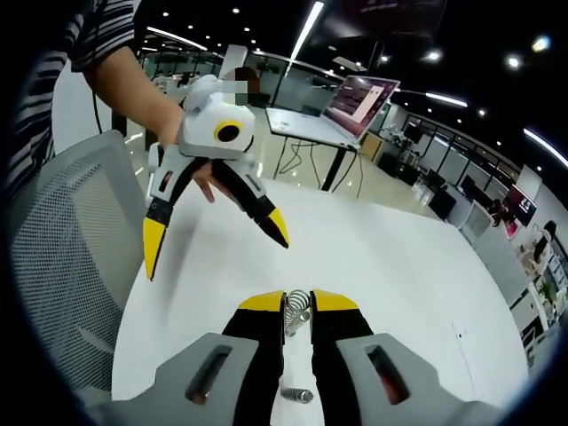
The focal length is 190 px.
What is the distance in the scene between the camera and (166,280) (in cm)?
19.5

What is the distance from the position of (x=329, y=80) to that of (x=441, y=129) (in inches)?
139.39

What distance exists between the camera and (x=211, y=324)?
0.175 metres

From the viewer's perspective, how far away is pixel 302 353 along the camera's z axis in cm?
17.6

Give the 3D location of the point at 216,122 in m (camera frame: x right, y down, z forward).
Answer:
(-0.069, -0.082, 0.151)

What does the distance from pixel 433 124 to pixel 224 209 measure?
6085mm

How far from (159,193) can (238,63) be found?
573.9cm

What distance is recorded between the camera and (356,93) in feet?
1.806

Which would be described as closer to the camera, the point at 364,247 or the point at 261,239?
the point at 261,239

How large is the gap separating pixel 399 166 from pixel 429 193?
108.6cm

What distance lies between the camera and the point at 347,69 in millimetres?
4213

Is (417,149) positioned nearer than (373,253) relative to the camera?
No

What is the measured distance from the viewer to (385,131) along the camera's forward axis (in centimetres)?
446.6

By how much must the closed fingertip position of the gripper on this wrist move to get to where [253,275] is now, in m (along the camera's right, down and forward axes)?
(-0.058, 0.030, 0.128)

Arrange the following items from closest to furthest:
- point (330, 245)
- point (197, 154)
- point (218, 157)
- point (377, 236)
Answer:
point (197, 154) → point (218, 157) → point (330, 245) → point (377, 236)

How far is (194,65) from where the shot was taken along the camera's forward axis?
3626 mm

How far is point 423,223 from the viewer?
2.065ft

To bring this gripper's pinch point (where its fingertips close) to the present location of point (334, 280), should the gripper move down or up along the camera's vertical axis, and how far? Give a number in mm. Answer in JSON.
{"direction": "down", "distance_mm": 53}

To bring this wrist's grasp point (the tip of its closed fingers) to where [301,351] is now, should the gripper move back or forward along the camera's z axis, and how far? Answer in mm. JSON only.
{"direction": "forward", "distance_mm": 54}

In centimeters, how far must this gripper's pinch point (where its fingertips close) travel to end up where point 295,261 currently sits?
17.6

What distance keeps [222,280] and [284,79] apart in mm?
5652

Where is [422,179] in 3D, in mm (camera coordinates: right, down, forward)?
(3589, -851, 4218)

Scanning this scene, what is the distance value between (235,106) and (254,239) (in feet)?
0.709

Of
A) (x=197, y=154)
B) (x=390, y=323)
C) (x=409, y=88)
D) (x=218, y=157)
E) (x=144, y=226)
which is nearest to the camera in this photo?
(x=144, y=226)

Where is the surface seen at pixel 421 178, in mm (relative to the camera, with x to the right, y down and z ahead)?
(3572, -878, 4237)

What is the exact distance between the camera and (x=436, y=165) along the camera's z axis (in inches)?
152.86

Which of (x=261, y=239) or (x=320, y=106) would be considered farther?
(x=320, y=106)
